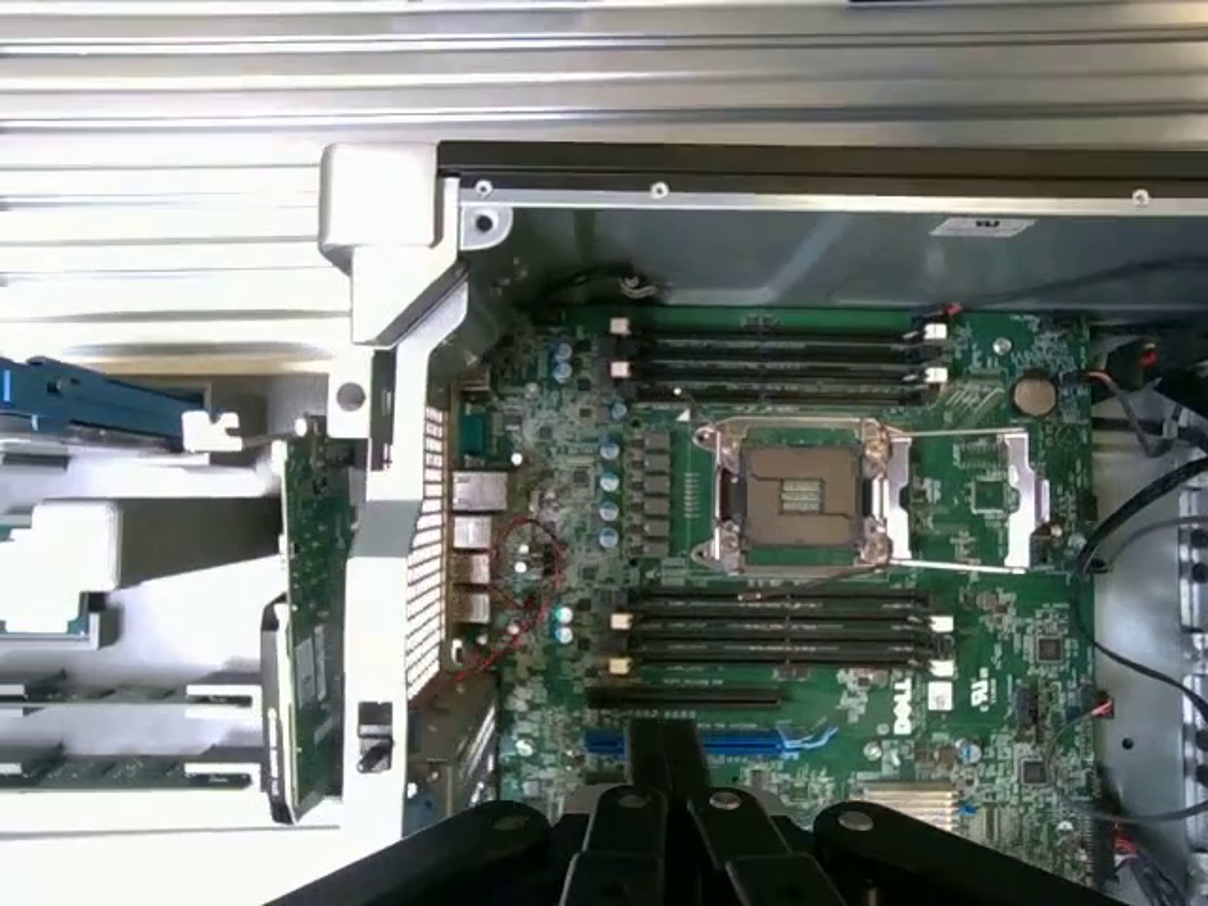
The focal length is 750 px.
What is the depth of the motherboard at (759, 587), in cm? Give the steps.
Real size ≈ 29.0 cm
Endpoints: (459, 579), (1067, 597)
Size in the image = sqrt((1067 - 459)^2 + (597 - 579)^2) = 608 px
Distance from the camera = focal length * real size / size in the image = 750 * 29.0 / 608 = 35.8 cm
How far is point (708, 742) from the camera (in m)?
0.344
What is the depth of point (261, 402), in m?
0.373
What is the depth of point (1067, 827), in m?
0.350
